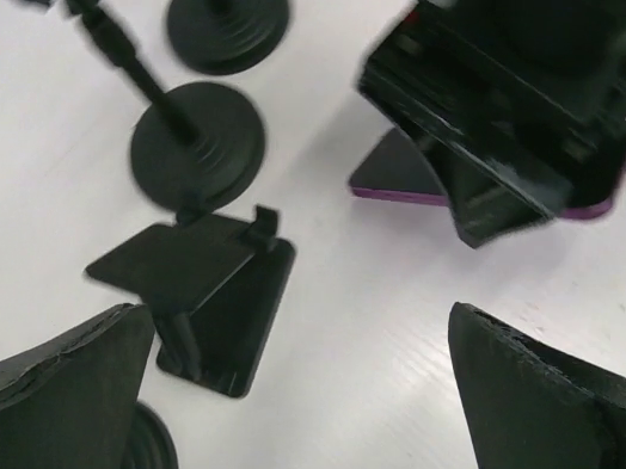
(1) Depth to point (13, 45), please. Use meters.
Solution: Roughly 0.507 m from the viewpoint.
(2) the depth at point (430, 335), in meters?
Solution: Roughly 0.331 m from the viewpoint.
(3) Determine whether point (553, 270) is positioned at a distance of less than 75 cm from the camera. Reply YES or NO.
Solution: YES
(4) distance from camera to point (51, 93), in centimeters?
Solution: It's 47.3 cm away.
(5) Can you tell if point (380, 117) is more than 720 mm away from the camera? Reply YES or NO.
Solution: NO
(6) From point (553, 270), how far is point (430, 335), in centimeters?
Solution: The distance is about 8.7 cm.
